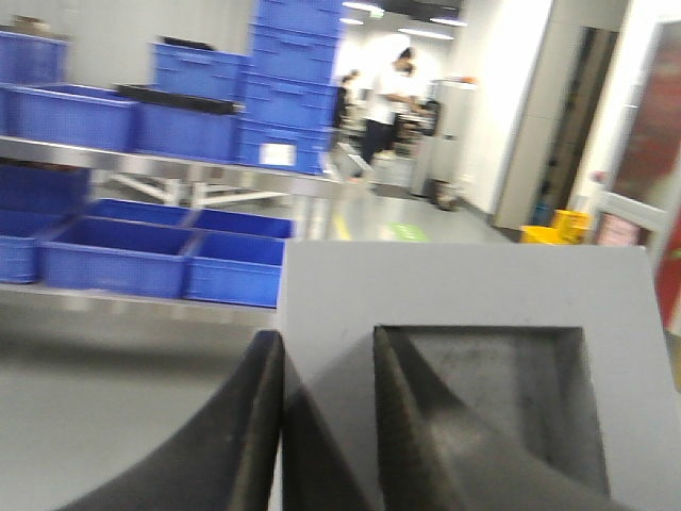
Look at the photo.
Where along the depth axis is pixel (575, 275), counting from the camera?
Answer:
Approx. 0.4 ft.
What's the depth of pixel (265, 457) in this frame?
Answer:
Approx. 0.3 ft.
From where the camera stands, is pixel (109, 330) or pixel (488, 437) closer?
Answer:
Pixel (488, 437).
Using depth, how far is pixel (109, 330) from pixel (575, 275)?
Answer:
Approx. 8.1 ft.
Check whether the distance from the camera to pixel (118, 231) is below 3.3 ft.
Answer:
No.
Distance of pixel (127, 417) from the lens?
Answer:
Approx. 5.9 ft.
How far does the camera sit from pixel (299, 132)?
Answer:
Approx. 5.9 ft.
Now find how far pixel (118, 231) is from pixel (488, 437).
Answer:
Approx. 7.1 ft.
